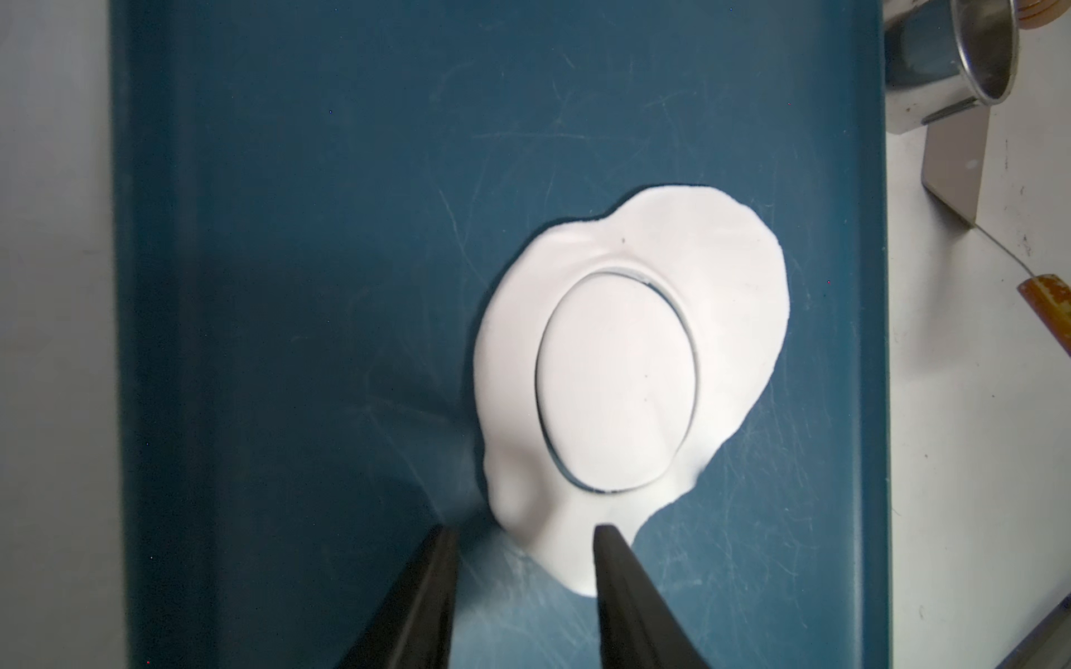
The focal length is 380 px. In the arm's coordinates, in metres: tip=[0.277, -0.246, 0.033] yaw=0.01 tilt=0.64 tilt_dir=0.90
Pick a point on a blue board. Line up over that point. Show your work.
Blue board: at (289, 232)
Where the gripper would land: (512, 519)
Gap right in the image ≈ -0.053 m
Gap up in the image ≈ 0.072 m
Image right, in the arm's axes = (cos(yaw), sin(yaw)) = (cos(0.01), sin(0.01)) = (1.000, 0.010)
Image up, in the arm's axes = (-sin(yaw), cos(yaw)) = (-0.010, 1.000)
Move = gap right × image right + gap up × image up = -0.053 × (1.000, 0.010) + 0.072 × (-0.010, 1.000) = (-0.054, 0.071) m
New position = tip + move = (0.277, -0.246) + (-0.054, 0.071) = (0.223, -0.175) m
Length of the move = √((-0.054)² + 0.071²) = 0.089 m
Lined up before the move (within 0.02 m)? 0.089 ≥ 0.02, so no
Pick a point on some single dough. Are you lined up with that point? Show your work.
Single dough: at (736, 277)
Where the gripper would land: (512, 519)
Gap right in the image ≈ 0.091 m
Gap up in the image ≈ 0.068 m
Image right, in the arm's axes = (cos(yaw), sin(yaw)) = (cos(0.01), sin(0.01)) = (1.000, 0.010)
Image up, in the arm's axes = (-sin(yaw), cos(yaw)) = (-0.010, 1.000)
Move = gap right × image right + gap up × image up = 0.091 × (1.000, 0.010) + 0.068 × (-0.010, 1.000) = (0.090, 0.069) m
New position = tip + move = (0.277, -0.246) + (0.090, 0.069) = (0.367, -0.177) m
Length of the move = √(0.090² + 0.069²) = 0.113 m
Lined up (within 0.02 m)? 0.113 ≥ 0.02, so no
